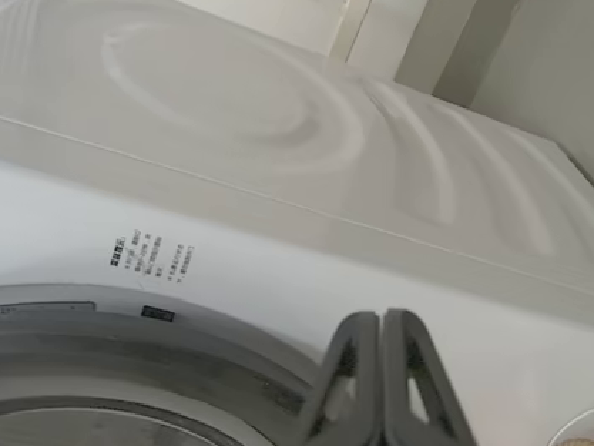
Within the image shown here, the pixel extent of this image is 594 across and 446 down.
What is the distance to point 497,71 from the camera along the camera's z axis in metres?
1.196

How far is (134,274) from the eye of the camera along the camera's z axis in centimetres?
44.1

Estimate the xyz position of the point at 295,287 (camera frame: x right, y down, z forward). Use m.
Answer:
(-0.001, 0.043, 0.455)

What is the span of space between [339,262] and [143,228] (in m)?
0.126

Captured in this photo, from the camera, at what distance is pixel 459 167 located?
27.58 inches

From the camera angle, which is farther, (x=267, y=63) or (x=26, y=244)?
(x=267, y=63)

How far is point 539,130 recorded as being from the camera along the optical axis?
0.989 meters

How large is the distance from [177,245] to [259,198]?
0.083 meters

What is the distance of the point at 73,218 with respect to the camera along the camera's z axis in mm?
427

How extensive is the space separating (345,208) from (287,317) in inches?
4.33

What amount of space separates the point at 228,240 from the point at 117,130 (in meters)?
0.127

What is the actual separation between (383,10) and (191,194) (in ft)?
3.429

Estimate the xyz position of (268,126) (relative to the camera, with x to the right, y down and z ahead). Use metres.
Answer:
(-0.024, -0.081, 0.615)

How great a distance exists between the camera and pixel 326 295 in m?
0.458

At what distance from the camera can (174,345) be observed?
1.476 feet

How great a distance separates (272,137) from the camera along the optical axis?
23.46 inches

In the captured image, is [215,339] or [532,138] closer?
[215,339]

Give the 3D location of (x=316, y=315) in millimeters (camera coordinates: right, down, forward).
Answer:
(13, 63, 462)

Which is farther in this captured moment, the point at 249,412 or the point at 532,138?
the point at 532,138

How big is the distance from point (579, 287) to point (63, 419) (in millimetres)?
410

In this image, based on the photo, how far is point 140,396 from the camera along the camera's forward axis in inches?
18.45
